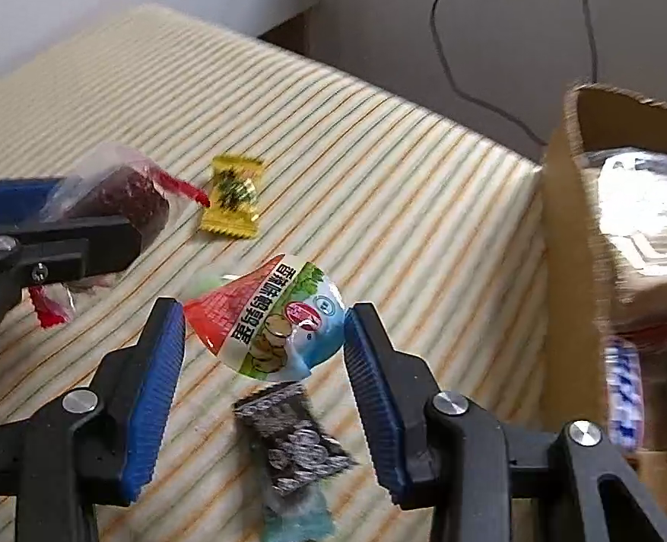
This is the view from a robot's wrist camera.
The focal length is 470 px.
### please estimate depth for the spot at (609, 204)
19.0 centimetres

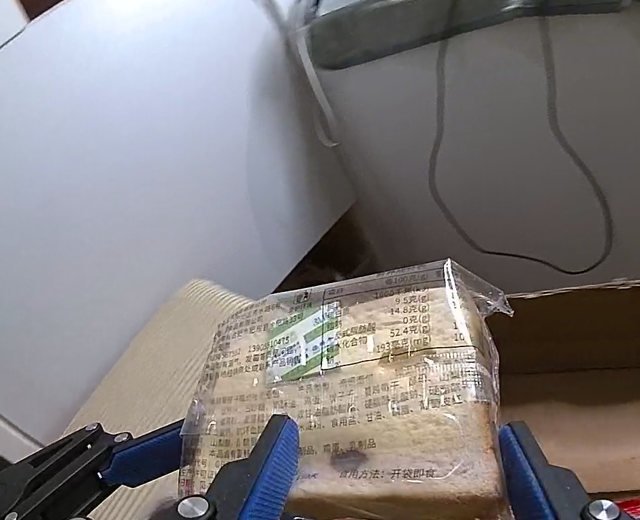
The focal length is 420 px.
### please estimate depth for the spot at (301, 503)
10.8 centimetres

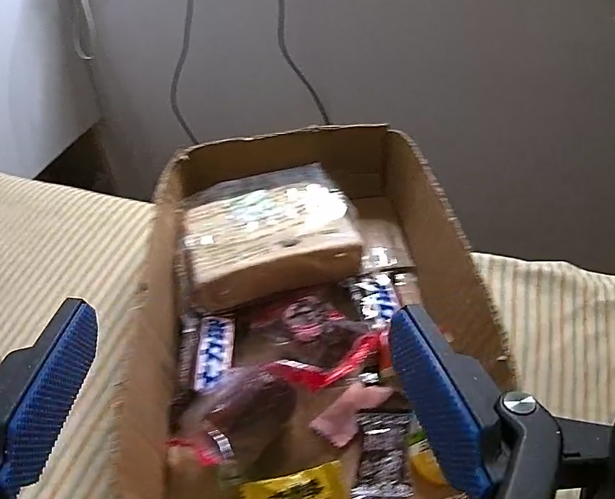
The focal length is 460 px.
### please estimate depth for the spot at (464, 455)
7.7 centimetres

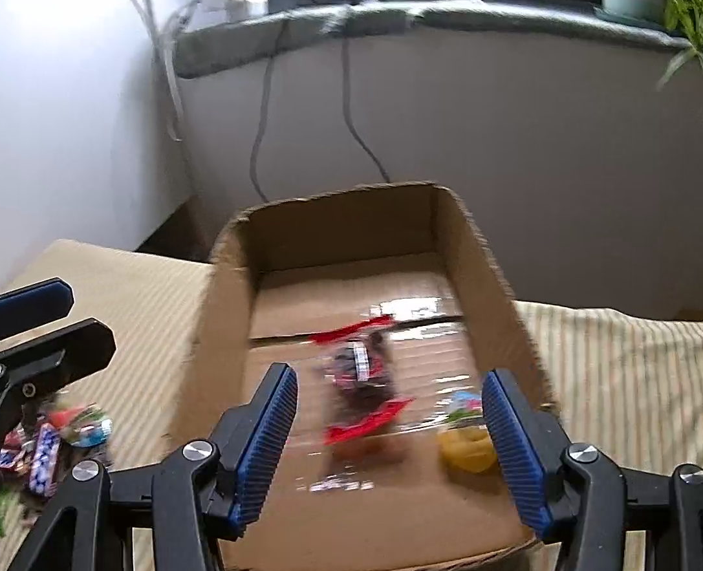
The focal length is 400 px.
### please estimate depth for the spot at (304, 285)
31.9 centimetres

